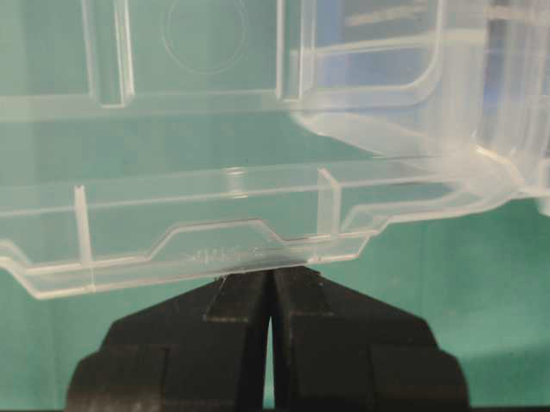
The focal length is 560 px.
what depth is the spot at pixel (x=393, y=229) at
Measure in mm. Roughly 381 millimeters
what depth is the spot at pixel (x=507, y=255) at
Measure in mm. Roughly 412 millimeters
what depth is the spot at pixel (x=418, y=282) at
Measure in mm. Roughly 396 millimeters
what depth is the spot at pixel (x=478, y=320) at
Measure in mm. Roughly 418 millimeters
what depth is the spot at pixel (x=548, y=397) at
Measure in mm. Roughly 452 millimeters
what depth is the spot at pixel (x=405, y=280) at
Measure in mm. Roughly 392 millimeters
